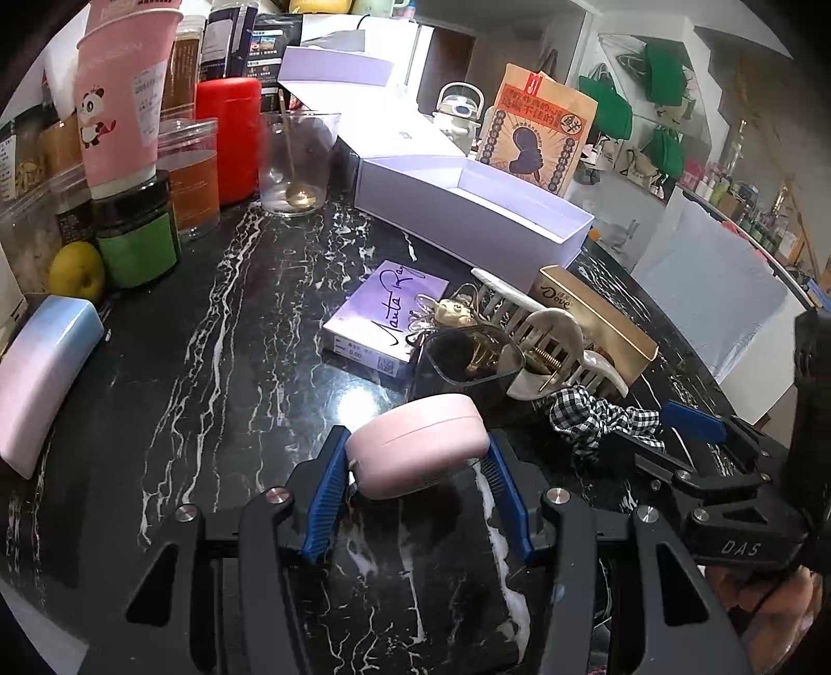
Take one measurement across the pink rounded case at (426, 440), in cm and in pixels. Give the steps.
Real size ≈ 4.5 cm
Opposite edges: (352, 471), (481, 419)
Size in the image = √((481 − 352)² + (471 − 419)²) = 139 px
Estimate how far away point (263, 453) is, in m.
0.12
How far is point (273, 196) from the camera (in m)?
0.27
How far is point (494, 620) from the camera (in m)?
0.09
